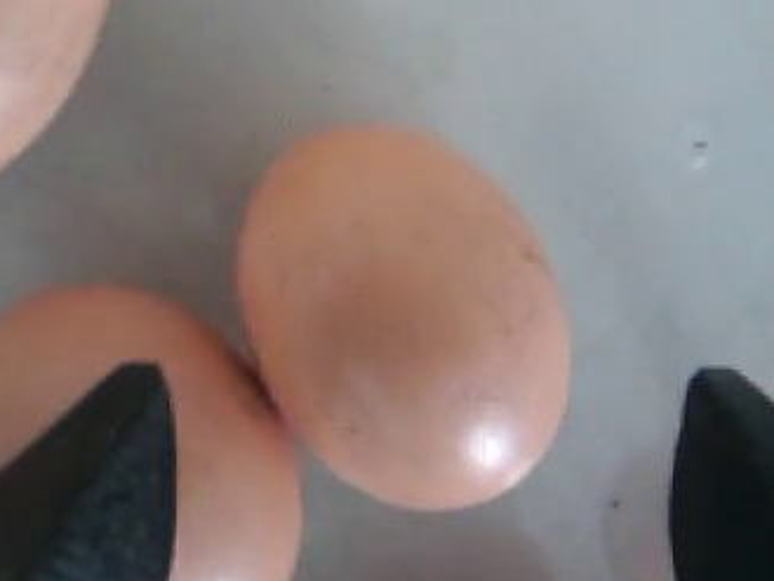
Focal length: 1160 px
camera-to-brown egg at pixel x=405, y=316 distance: 138 mm
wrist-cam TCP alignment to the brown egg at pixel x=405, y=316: 3 mm to the left, 4 mm up
